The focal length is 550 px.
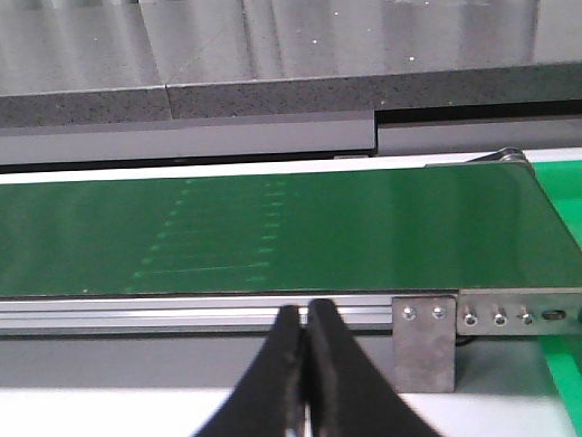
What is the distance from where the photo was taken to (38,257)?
357 millimetres

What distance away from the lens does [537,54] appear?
545 millimetres

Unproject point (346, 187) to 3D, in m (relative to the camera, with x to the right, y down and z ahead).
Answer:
(0.041, -0.023, 0.397)

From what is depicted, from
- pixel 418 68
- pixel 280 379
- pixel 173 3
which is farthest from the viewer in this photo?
pixel 173 3

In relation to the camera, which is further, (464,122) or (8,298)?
(464,122)

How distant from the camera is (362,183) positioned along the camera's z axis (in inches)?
15.66

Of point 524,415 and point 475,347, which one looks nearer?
point 524,415

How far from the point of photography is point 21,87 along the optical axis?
61.6 centimetres

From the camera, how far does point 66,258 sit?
35.3 cm

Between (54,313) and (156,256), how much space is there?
0.07 metres

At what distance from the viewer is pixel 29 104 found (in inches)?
23.64

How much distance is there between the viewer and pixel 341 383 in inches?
3.25

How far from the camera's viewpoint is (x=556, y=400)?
0.989ft

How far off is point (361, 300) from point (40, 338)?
0.24 m

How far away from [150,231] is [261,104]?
0.805 ft

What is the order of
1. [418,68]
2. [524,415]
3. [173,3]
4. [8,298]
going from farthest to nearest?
1. [173,3]
2. [418,68]
3. [8,298]
4. [524,415]

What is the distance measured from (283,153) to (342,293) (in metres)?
0.34

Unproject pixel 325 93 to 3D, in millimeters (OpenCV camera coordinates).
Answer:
(36, -128, 555)

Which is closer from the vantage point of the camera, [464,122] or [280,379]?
[280,379]

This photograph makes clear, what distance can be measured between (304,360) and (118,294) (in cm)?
24.7

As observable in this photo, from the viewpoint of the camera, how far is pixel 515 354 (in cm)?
33.4

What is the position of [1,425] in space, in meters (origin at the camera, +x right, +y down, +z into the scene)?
(-0.170, 0.121, 0.336)

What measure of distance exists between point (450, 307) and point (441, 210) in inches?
3.43
